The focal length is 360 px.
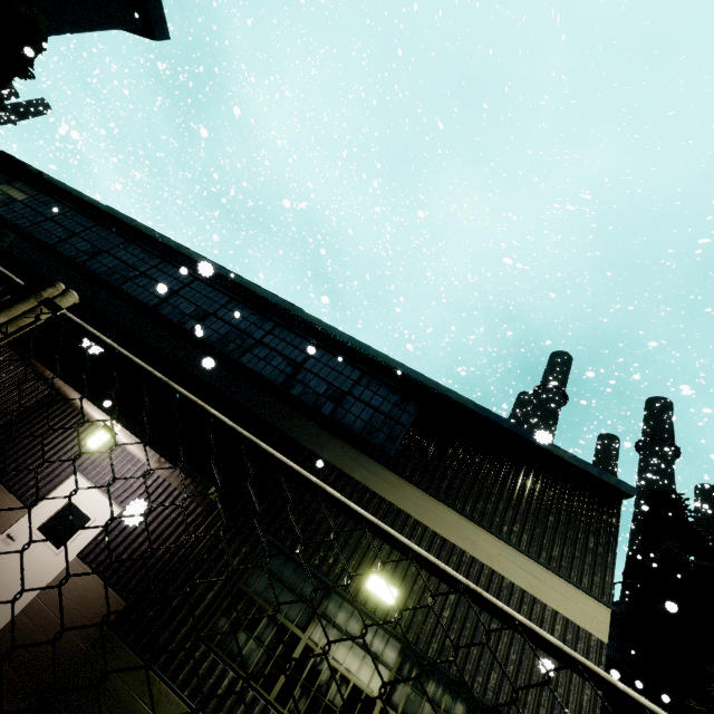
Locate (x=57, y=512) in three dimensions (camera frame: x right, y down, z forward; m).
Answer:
(-6.12, 3.18, 7.29)

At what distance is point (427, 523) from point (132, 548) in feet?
18.9

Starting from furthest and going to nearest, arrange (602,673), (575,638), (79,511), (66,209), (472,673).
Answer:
1. (66,209)
2. (79,511)
3. (575,638)
4. (472,673)
5. (602,673)

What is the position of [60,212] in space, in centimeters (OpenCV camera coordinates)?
(-872, -425, 1051)

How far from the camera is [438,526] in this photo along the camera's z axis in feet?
19.5

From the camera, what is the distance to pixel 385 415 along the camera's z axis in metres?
7.34

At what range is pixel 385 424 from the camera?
284 inches

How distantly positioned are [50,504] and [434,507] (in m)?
7.75

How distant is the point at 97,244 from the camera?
977 cm

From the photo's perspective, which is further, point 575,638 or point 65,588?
point 65,588

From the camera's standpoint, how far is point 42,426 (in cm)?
831

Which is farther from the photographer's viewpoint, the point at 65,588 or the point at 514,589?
the point at 65,588

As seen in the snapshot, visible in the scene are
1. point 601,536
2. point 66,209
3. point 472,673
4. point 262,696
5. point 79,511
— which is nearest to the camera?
point 262,696

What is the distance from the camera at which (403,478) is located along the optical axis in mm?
6355

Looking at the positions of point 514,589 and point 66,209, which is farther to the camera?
point 66,209

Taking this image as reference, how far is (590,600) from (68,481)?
1008cm

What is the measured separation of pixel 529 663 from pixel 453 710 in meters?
1.21

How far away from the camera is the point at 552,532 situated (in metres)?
6.07

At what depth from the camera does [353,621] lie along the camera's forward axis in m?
5.12

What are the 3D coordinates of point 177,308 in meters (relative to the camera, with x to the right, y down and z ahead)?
(-4.31, -1.17, 8.60)

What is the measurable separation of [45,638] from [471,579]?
717cm

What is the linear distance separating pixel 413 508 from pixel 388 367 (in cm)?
300

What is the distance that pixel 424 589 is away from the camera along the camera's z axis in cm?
534
